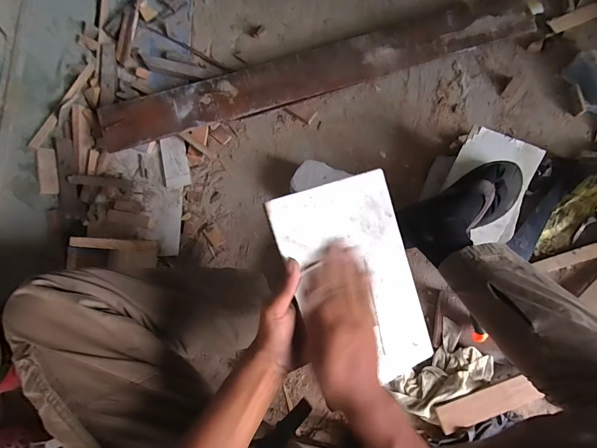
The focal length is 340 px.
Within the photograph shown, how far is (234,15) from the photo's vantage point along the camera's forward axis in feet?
3.081

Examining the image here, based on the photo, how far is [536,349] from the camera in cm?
41.2

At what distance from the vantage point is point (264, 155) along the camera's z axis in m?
0.839

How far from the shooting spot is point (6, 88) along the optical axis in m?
0.793

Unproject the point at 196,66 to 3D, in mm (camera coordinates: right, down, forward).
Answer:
(-257, -400, 902)

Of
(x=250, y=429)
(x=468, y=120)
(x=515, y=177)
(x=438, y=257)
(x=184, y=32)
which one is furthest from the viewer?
(x=184, y=32)

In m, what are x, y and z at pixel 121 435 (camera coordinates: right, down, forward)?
(-0.197, 0.239, 0.380)

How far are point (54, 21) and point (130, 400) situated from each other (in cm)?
92.9

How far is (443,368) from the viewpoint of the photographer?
0.661 metres

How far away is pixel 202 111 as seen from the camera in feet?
2.668

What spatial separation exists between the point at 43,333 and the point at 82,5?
2.974 ft

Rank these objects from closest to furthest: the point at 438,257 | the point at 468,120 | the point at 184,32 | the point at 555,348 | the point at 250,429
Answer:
1. the point at 250,429
2. the point at 555,348
3. the point at 438,257
4. the point at 468,120
5. the point at 184,32

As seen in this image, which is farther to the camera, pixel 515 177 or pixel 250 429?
pixel 515 177

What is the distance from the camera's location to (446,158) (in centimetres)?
73.8

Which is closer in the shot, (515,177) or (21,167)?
(515,177)

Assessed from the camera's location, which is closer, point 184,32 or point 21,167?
point 21,167

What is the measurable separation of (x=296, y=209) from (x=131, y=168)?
2.088 feet

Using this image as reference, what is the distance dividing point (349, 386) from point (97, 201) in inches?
29.70

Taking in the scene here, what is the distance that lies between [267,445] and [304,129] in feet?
2.200

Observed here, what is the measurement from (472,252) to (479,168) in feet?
0.649

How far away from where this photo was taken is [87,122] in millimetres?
852

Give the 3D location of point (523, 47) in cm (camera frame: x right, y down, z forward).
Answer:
(57.2, -44.6, 83.8)

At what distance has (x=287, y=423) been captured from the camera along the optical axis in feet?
1.452
